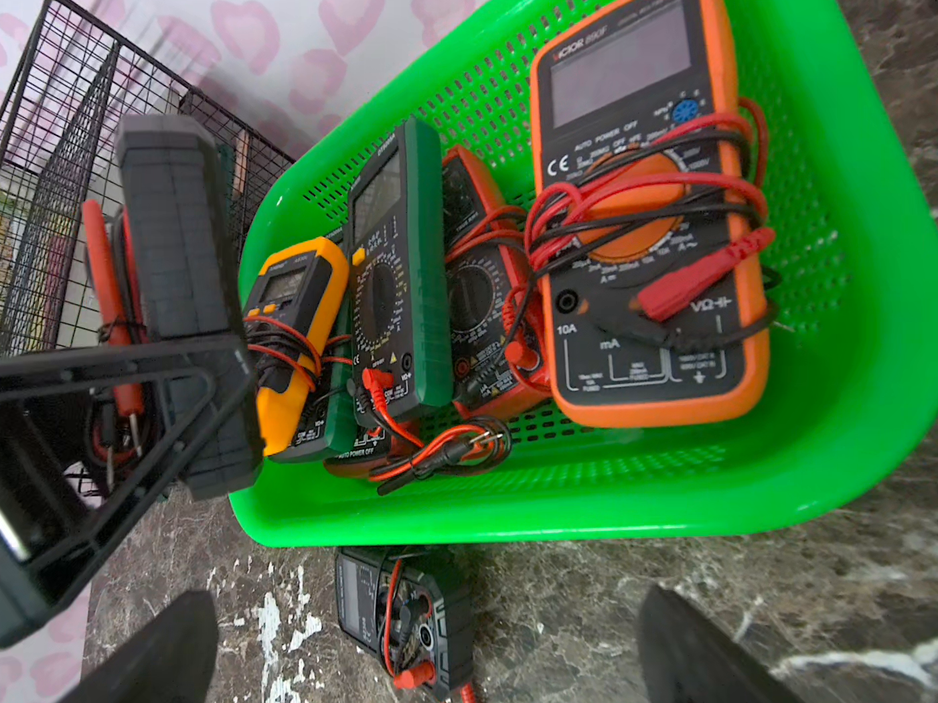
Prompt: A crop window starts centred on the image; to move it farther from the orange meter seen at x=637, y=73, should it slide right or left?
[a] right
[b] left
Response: [b] left

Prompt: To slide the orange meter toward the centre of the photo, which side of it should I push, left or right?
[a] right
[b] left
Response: [a] right

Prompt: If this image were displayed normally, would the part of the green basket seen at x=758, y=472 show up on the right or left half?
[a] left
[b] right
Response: [b] right

